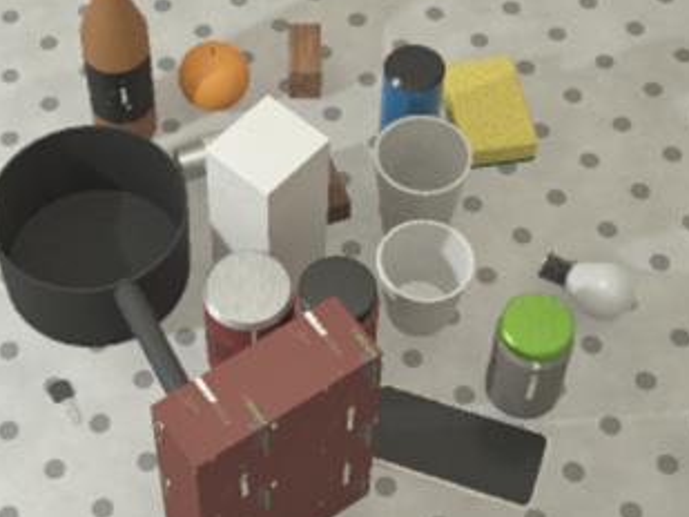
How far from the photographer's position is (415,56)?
4.598 feet

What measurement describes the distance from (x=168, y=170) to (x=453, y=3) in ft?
1.243

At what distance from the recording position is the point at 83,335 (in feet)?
4.500

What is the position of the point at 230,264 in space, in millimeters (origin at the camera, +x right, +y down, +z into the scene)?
(-91, 5, 1311)

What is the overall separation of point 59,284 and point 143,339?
172 millimetres

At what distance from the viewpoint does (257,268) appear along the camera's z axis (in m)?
1.310

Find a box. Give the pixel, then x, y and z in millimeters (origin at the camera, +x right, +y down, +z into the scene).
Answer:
[270,188], at (-56, -54, 1260)

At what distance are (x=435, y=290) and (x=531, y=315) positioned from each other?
14.9 cm

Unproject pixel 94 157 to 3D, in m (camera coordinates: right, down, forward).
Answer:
(-0.220, -0.089, 1.433)

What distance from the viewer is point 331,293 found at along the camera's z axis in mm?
1251

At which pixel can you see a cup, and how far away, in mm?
[420, 166], 1442 mm

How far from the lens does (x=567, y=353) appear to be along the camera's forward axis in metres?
1.300

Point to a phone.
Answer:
(458, 449)

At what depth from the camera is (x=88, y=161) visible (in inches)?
56.60

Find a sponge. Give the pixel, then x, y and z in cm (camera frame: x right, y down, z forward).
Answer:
(489, 112), at (13.2, -13.3, 150.4)

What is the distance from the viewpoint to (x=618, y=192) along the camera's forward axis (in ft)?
4.908

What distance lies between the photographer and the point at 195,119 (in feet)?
5.007
